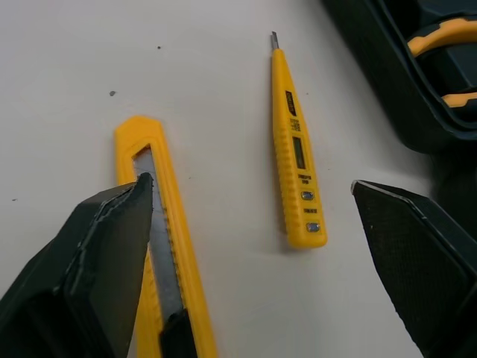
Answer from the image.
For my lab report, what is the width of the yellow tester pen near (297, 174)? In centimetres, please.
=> approx. 1.9 cm
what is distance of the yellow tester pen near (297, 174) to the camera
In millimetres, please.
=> approx. 146 mm
